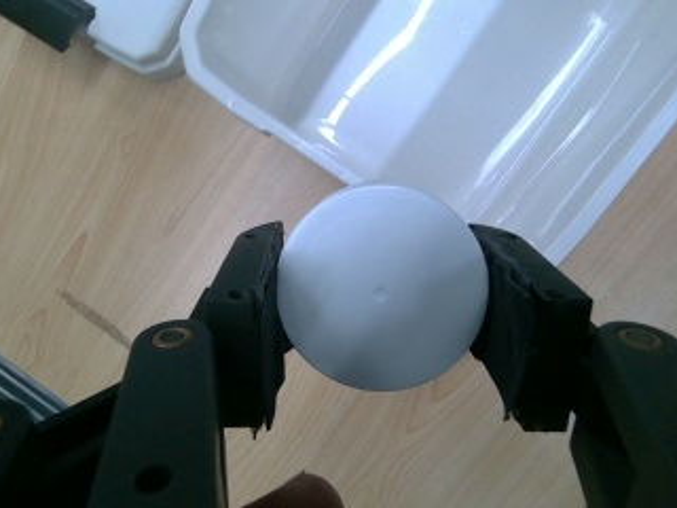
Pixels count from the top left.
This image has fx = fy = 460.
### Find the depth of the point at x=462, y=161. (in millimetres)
297 mm

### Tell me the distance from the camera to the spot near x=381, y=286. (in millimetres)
92 mm

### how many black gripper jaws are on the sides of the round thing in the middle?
there are two black jaws, one on each side.

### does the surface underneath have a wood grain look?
yes, it does

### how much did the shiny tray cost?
can't tell its price from the photo

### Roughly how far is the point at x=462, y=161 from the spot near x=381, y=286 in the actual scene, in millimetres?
226 mm

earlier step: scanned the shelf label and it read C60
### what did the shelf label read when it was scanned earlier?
the shelf label read C60.

